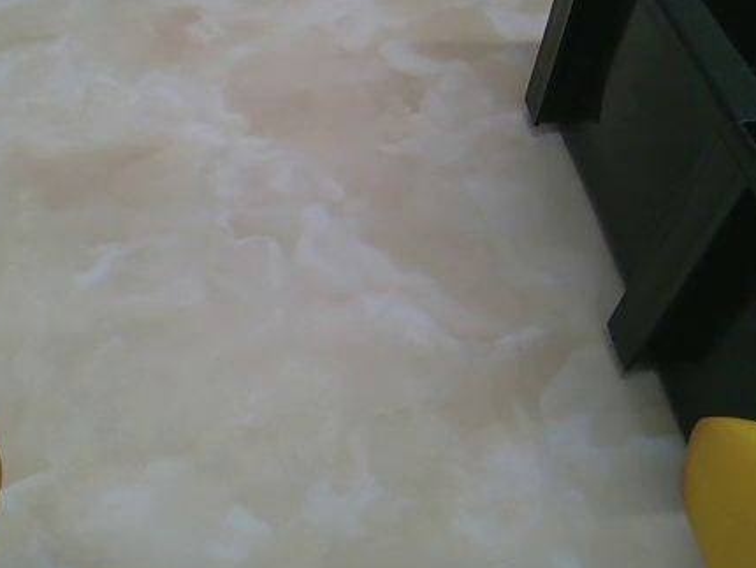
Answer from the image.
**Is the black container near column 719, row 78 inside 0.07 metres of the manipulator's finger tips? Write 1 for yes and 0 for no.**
0

